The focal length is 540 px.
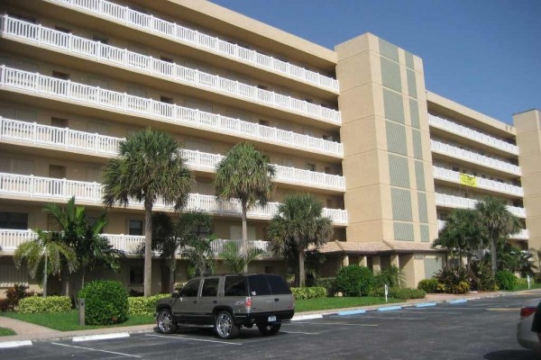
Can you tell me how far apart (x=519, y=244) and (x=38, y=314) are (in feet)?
192

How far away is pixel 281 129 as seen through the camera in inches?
1646

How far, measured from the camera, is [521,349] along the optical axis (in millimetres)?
12797

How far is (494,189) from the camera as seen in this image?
60031 millimetres

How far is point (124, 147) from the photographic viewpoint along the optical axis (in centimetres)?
2512

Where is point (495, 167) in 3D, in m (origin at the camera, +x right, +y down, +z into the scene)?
(25.51, -1.38, 61.62)

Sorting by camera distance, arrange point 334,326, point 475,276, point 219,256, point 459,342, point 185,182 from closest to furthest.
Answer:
point 459,342
point 334,326
point 185,182
point 219,256
point 475,276

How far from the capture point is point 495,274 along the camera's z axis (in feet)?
145

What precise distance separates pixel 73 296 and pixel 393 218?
80.3ft

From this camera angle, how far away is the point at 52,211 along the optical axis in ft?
82.1

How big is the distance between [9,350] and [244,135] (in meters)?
23.7

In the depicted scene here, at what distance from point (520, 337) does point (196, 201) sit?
80.1 feet

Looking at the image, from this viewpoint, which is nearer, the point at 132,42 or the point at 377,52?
the point at 132,42

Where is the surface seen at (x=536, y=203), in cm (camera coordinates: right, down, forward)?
(3188, 287, 6525)

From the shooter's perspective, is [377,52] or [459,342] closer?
[459,342]

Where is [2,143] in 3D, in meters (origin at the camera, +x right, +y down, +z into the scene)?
(-13.13, -1.79, 26.61)

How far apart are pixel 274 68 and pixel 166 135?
16.2 m

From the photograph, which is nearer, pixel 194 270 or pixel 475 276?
pixel 194 270

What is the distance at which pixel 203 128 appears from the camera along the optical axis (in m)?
34.3

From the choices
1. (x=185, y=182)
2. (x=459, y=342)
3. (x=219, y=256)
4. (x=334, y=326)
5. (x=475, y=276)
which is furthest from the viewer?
(x=475, y=276)

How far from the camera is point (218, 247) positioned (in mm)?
33406

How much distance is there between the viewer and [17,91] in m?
27.1

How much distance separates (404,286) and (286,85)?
57.6ft
